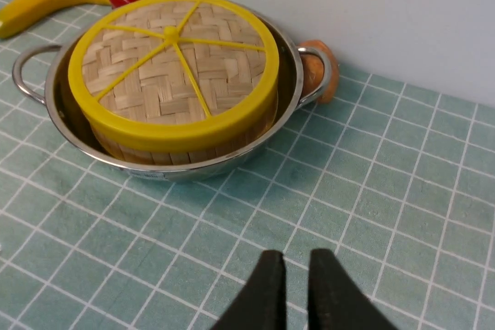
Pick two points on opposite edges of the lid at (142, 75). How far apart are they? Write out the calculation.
Actual size ≈ 21.3 cm
Edges: (68, 75), (277, 75)
Size in the image = 277 - 68 = 209 px
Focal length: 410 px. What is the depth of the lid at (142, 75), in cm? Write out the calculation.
Depth = focal length · actual size / size in the image = 410 · 21.3 / 209 = 41.8 cm
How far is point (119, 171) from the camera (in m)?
0.465
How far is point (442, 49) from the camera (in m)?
0.516
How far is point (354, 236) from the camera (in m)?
0.437
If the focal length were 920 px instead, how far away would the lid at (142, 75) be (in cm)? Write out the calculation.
Depth = focal length · actual size / size in the image = 920 · 21.3 / 209 = 93.8 cm
